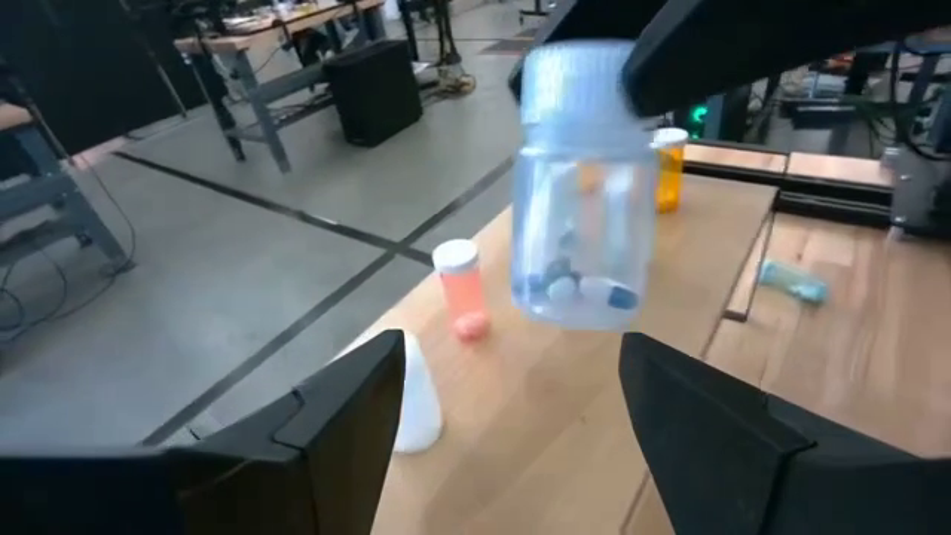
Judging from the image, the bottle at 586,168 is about 0.068 m long.
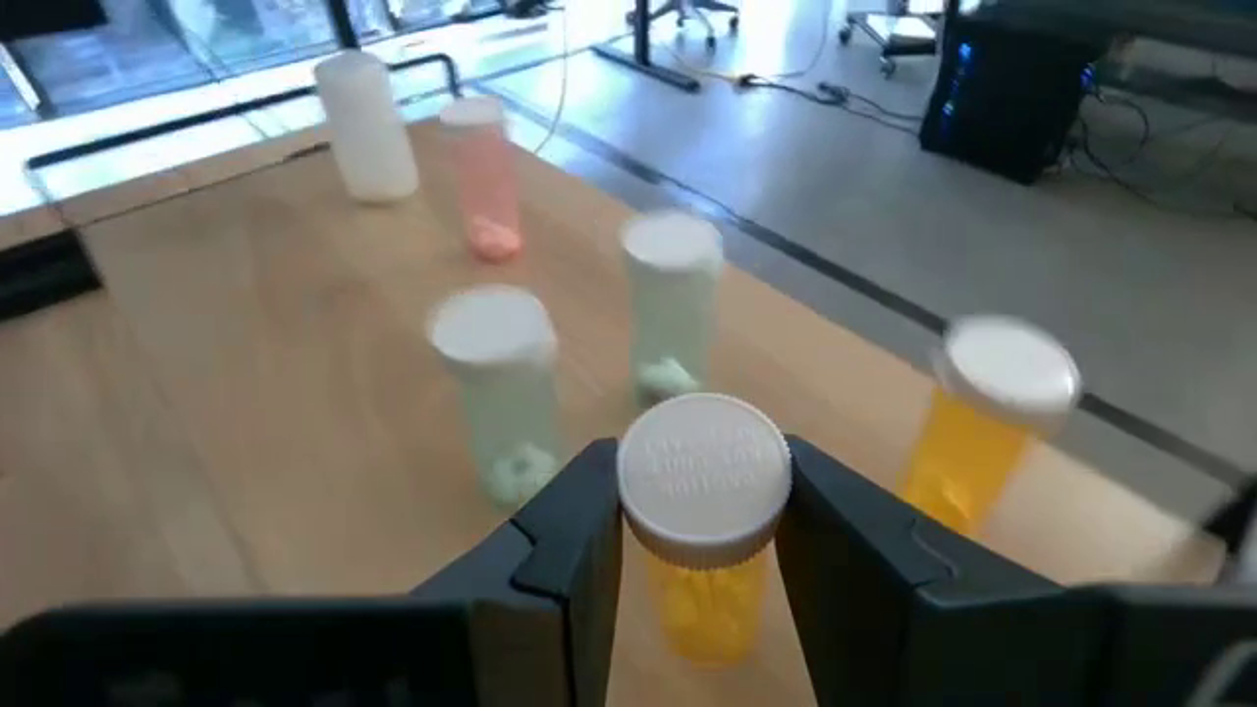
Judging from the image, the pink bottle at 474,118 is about 0.064 m long.
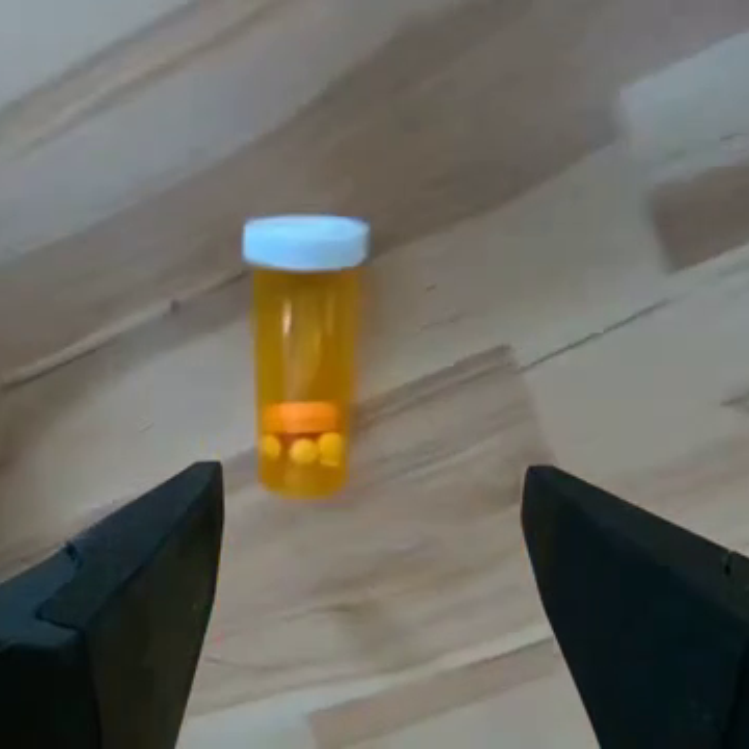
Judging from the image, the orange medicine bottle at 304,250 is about 0.066 m long.
